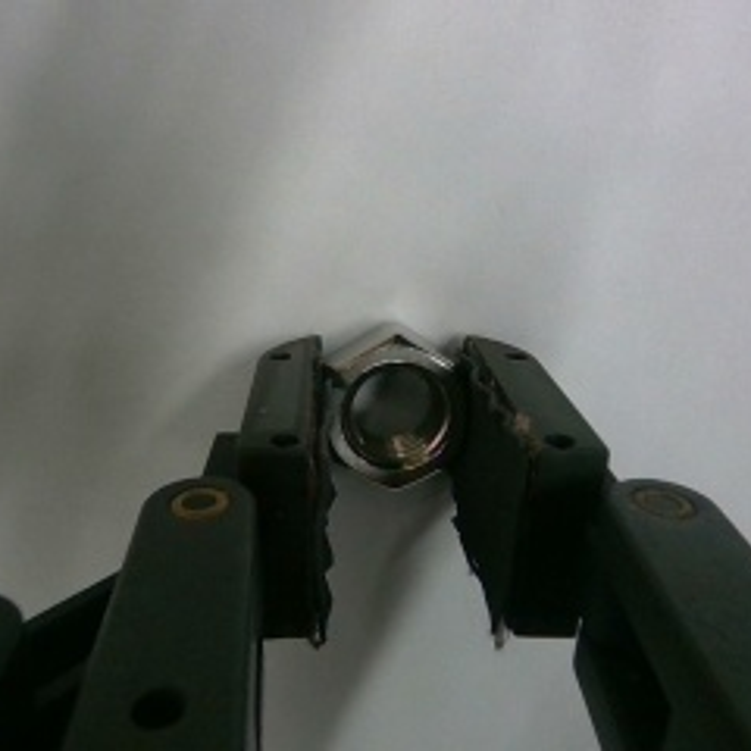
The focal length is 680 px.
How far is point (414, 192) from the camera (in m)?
0.10
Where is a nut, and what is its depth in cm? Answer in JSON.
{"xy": [395, 414], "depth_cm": 8.9}
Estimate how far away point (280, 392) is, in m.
0.08
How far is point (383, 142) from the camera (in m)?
0.10
